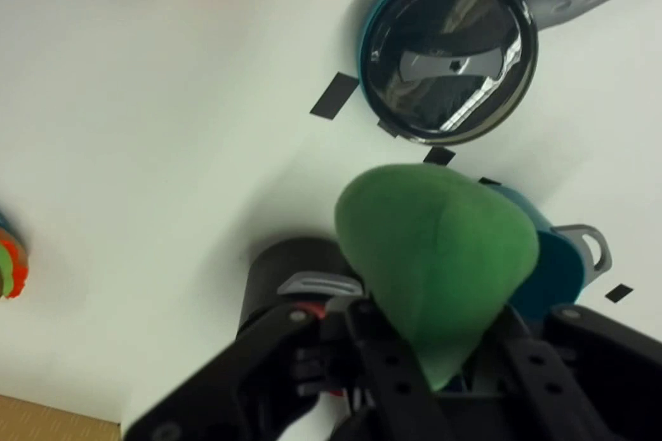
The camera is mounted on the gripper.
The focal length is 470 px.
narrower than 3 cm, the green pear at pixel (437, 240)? No.
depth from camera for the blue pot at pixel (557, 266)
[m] 0.37
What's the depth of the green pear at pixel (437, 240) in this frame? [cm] 12
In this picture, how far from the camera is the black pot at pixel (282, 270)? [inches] 14
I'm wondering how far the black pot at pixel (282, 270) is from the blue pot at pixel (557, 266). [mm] 217
